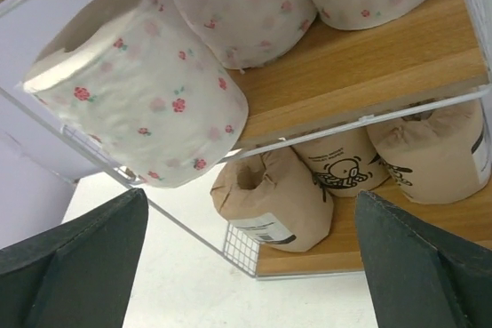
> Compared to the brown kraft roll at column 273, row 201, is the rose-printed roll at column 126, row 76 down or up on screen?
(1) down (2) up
(2) up
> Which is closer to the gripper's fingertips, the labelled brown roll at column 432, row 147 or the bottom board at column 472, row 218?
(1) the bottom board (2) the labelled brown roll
(2) the labelled brown roll
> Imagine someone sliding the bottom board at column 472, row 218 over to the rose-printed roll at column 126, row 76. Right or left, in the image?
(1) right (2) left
(2) left
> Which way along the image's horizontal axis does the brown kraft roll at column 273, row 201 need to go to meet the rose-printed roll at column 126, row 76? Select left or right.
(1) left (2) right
(1) left
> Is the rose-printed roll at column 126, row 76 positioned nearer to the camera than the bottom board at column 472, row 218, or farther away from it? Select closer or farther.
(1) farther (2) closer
(2) closer
